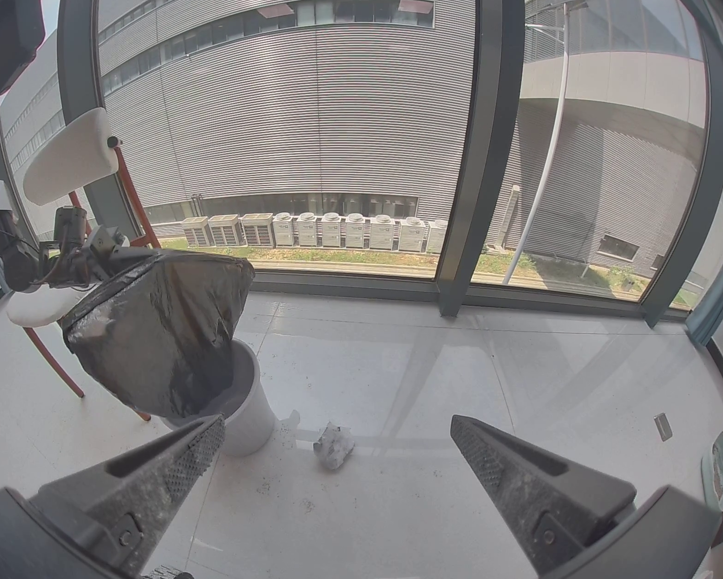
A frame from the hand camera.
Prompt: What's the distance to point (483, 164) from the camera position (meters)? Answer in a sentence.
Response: Point (483, 164) appears at a camera distance of 0.387m.

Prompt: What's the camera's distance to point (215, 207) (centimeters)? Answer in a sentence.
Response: The z-distance from the camera to point (215, 207) is 57.8cm.

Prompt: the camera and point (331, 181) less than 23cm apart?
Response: no

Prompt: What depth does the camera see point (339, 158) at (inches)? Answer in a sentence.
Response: Relative to the camera, point (339, 158) sits at a depth of 22.0in.

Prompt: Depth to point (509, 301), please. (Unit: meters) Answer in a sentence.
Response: The range from the camera to point (509, 301) is 0.645m.

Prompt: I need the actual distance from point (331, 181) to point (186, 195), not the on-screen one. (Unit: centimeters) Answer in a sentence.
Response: The distance from point (331, 181) to point (186, 195) is 42.2cm.

